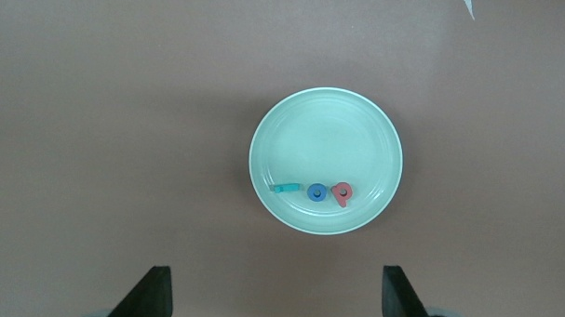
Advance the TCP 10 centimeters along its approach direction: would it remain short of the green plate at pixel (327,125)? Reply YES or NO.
YES
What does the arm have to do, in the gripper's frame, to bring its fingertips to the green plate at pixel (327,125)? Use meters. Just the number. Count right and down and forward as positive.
[0.045, -0.052, 0.318]
